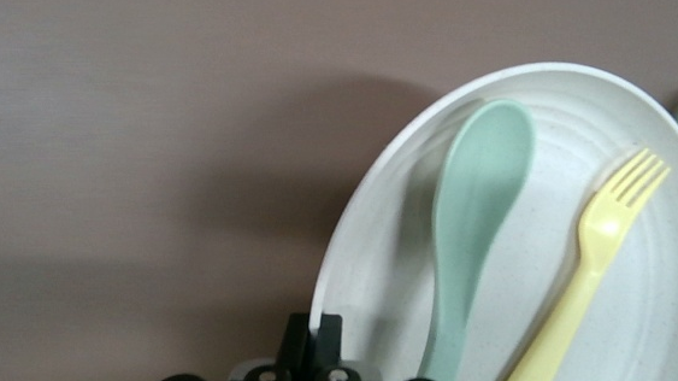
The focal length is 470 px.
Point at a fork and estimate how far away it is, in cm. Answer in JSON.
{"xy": [613, 207], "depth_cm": 21.7}
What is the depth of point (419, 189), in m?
0.186
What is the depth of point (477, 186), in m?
0.189
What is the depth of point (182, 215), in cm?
21.2
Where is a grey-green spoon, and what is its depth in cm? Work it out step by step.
Pixel: (488, 163)
Edge pixels: (431, 322), (510, 100)
Size in the image = √((510 − 431)² + (322 − 100)²) = 236 px
Real size ≈ 9.3 cm
Depth = focal length × real size ÷ size in the image = 470 × 9.3 ÷ 236 = 18.5 cm
